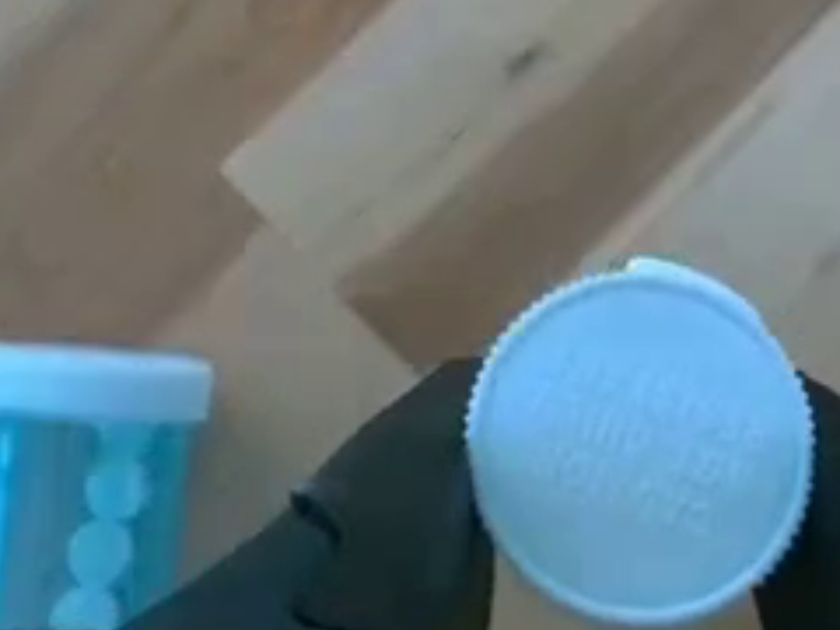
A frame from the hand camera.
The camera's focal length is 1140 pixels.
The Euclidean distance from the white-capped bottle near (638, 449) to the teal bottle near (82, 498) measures 0.083 m.
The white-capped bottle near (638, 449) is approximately 0.025 m in width.
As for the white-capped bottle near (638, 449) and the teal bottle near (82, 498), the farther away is the teal bottle.
